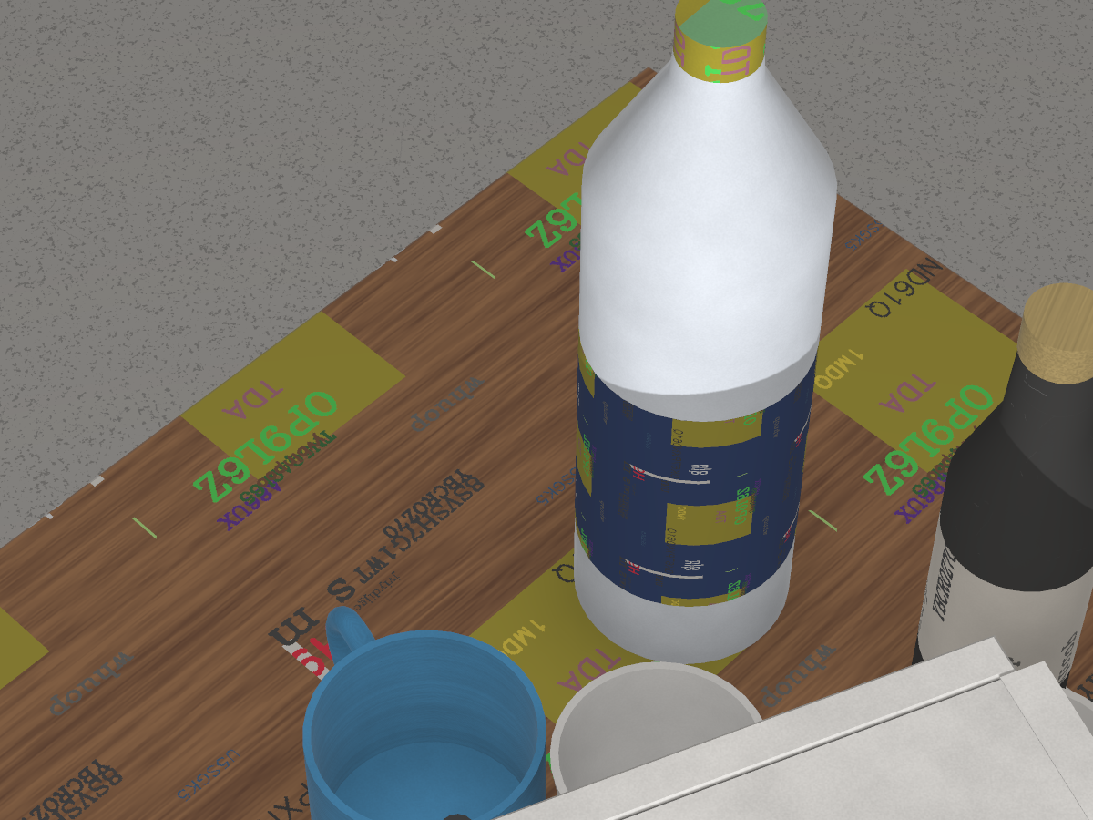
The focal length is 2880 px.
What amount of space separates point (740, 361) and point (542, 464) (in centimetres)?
22.2

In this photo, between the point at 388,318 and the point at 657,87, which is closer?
the point at 657,87

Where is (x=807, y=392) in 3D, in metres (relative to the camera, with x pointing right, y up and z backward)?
(0.095, 0.006, -1.051)

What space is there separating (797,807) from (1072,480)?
0.771 feet

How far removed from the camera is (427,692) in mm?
1091

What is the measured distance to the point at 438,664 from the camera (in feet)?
3.528

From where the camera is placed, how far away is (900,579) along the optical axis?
3.846 ft

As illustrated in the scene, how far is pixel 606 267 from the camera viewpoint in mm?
988

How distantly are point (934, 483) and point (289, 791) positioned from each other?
0.989 ft

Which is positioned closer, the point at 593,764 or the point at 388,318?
the point at 593,764

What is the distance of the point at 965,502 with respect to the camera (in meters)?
1.017

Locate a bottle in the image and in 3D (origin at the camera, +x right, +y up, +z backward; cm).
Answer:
(698, 344), at (5.2, 2.2, -99.2)

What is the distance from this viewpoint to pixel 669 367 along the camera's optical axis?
1.004m

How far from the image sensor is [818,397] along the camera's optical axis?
123.2 centimetres

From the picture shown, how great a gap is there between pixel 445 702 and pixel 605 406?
0.137m

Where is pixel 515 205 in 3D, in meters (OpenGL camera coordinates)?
(-0.014, 0.092, -1.301)

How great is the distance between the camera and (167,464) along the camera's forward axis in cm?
120.7

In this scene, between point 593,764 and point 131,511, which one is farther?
point 131,511
